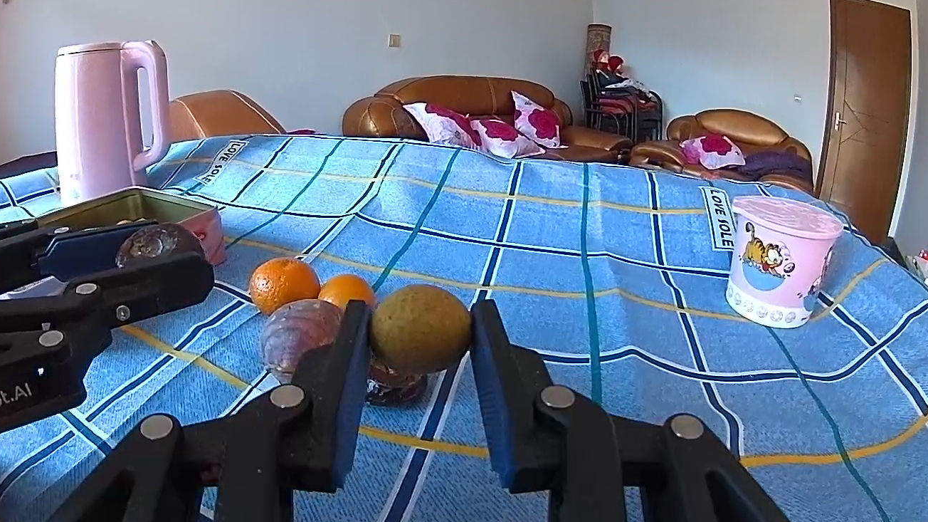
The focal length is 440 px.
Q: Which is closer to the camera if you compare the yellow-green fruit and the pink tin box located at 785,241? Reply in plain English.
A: The yellow-green fruit, by the look of it.
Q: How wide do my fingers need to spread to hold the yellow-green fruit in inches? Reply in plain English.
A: Around 1.0 inches across.
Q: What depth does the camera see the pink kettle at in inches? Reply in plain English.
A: That's 17.9 inches.
